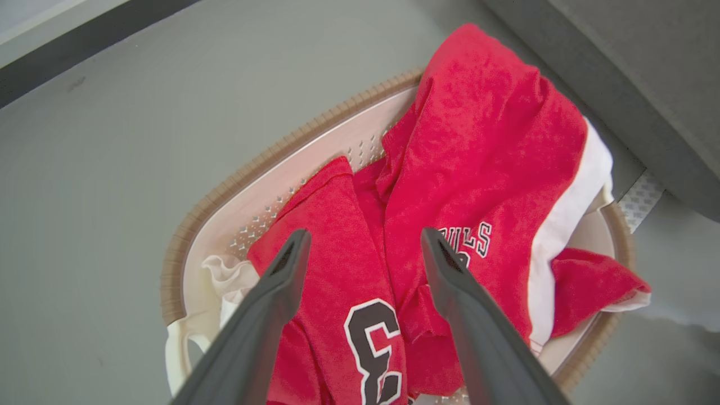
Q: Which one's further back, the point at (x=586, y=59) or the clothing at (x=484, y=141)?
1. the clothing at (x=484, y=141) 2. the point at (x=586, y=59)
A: 2
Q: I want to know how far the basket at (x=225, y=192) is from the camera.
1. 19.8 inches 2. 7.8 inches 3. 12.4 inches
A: 2
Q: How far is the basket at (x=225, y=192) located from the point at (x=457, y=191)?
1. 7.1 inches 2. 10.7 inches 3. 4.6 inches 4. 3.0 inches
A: 1
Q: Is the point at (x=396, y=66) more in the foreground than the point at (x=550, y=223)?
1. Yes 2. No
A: 2
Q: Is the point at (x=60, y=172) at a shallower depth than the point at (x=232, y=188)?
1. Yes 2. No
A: 2
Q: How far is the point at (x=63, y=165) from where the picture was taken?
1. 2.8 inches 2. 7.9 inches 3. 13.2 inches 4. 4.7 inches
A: 3
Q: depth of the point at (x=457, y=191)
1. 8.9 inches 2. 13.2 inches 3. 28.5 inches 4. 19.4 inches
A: 1
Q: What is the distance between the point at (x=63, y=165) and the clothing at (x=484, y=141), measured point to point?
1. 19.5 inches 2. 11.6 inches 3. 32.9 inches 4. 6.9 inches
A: 1
